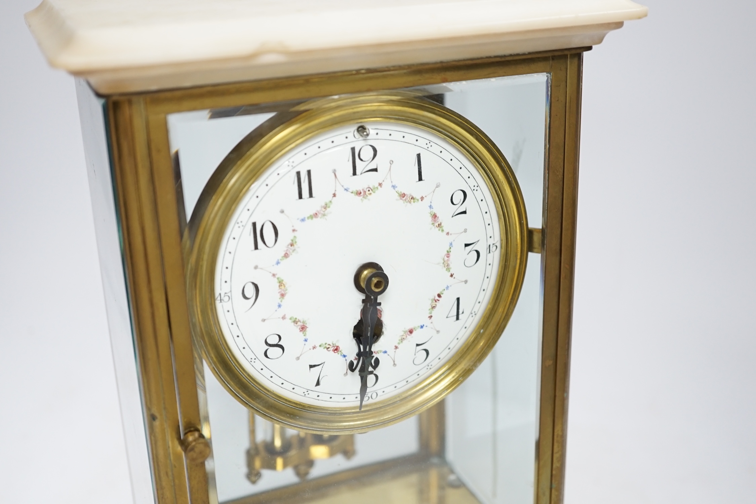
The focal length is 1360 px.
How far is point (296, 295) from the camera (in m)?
0.374
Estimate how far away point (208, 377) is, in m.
0.370
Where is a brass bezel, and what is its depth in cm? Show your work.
Location: (244, 180)
Endpoints: (217, 376), (486, 138)
Size in pixels = sqrt((486 - 217)**2 + (376 - 138)**2) = 359 px
Actual size ~ 10.0 cm
Distance = focal length * actual size / size in pixels = 1360 * 10.0 / 359 = 37.9 cm
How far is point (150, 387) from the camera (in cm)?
36.1
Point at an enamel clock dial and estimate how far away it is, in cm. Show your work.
Location: (348, 245)
Endpoints: (225, 385), (486, 138)
Size in pixels = sqrt((486 - 225)**2 + (385 - 138)**2) = 359 px
Actual size ~ 10.0 cm
Distance = focal length * actual size / size in pixels = 1360 * 10.0 / 359 = 37.9 cm
